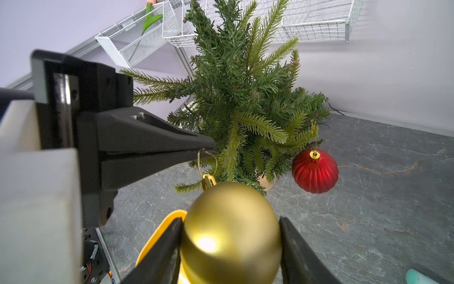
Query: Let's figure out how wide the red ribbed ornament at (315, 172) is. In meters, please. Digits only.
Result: 0.054
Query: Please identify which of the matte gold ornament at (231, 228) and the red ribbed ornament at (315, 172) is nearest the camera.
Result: matte gold ornament
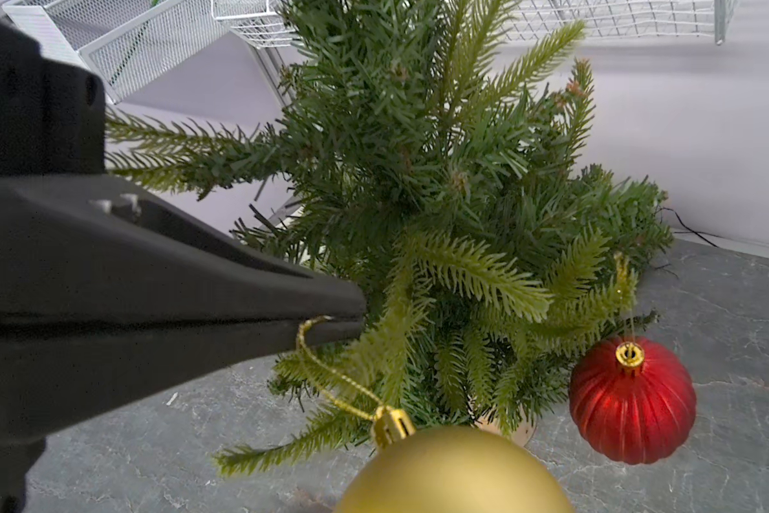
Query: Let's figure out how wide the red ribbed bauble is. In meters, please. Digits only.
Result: 0.053
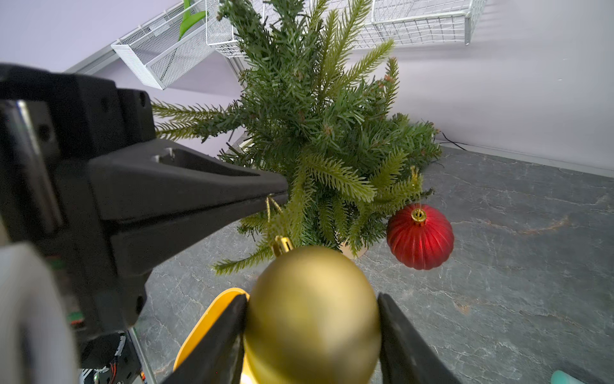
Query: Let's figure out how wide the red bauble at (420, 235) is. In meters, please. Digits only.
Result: 0.053
